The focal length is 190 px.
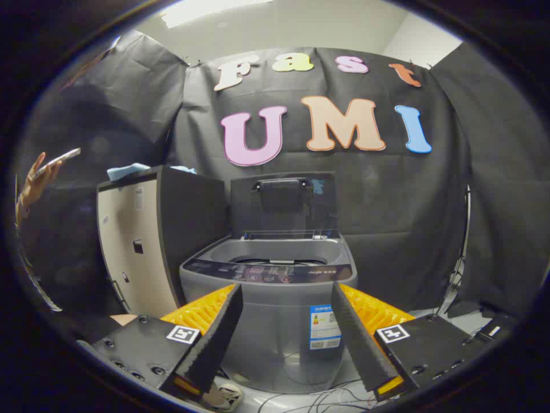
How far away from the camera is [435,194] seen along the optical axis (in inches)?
23.63

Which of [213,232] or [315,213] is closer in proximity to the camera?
[213,232]

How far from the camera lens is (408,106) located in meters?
0.602

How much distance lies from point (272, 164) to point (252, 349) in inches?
26.82

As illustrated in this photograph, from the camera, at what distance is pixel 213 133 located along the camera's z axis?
29.30 inches

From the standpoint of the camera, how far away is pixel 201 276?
31.3 centimetres

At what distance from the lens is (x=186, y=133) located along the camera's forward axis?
733mm

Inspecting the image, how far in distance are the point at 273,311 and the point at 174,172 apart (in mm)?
364

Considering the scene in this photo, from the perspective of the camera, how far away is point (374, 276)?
658 mm

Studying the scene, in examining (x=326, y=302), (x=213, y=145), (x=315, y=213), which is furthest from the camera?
(x=213, y=145)

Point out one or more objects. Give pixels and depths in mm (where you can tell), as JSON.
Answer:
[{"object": "washing machine", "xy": [270, 321], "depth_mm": 266}, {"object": "tall cabinet", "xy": [141, 252], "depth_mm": 346}, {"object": "sticker", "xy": [325, 327], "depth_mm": 254}, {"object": "dark control panel", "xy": [270, 274], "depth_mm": 302}, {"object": "phone", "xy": [60, 158]}]

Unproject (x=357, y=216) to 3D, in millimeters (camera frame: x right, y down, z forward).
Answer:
(312, 42, 666)

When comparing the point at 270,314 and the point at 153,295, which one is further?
the point at 153,295

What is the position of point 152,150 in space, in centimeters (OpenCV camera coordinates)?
(-54.1, -28.2, 65.8)

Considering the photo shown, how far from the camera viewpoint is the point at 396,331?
57 mm

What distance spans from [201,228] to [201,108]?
2.161ft

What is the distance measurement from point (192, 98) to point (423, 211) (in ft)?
3.996

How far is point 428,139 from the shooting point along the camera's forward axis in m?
0.594
